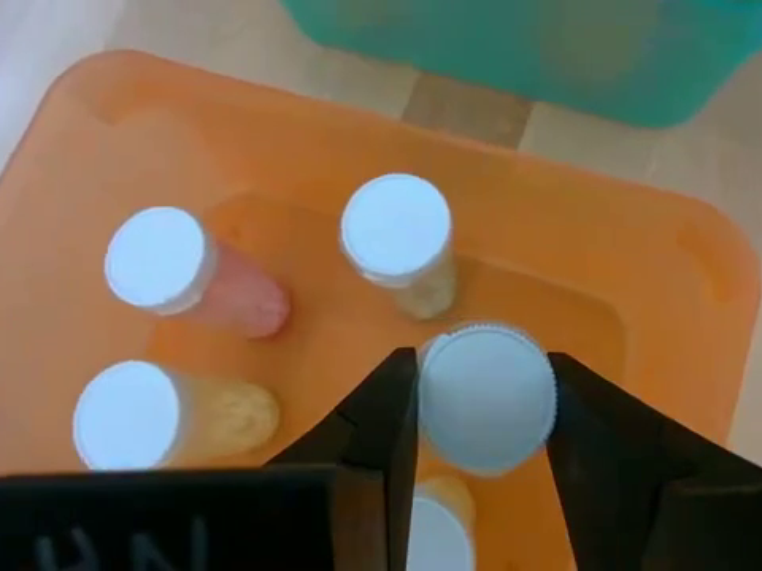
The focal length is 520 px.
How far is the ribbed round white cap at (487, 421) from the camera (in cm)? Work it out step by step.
Real span ≈ 2.8 cm
Opposite edges: (487, 324), (487, 476)
Span in pixels = 476 - 324 = 152 px
Depth = focal length · real span / span in pixels = 520 · 2.8 / 152 = 9.6 cm
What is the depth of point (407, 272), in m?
0.124
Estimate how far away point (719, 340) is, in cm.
17.0
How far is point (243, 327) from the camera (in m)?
0.161
